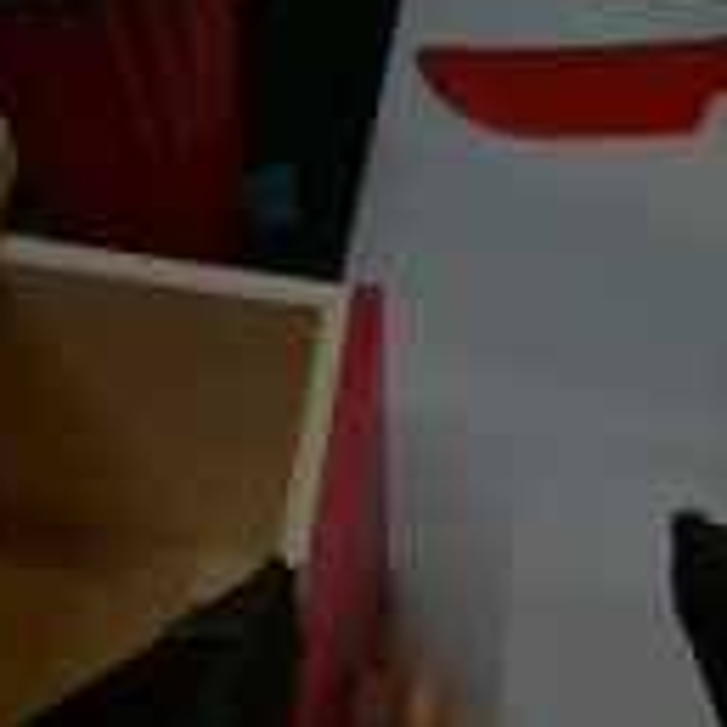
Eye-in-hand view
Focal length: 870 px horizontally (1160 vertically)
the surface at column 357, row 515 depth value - 0.166 m.
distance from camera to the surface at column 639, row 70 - 0.343 m.
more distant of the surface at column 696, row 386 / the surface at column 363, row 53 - The surface at column 363, row 53.
